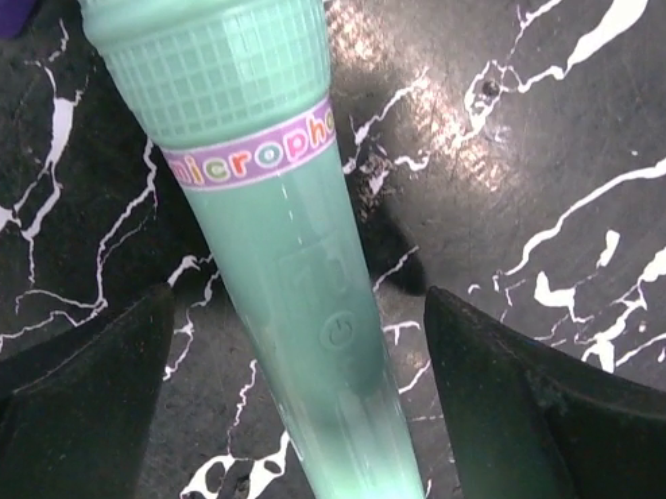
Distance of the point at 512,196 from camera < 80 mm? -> no
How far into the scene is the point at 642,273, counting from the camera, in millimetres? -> approximately 164 mm
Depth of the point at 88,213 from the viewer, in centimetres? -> approximately 13.6 cm
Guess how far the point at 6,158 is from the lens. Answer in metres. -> approximately 0.128 m
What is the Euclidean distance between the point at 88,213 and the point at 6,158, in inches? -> approximately 0.9 in
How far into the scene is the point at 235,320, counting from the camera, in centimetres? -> approximately 15.4 cm
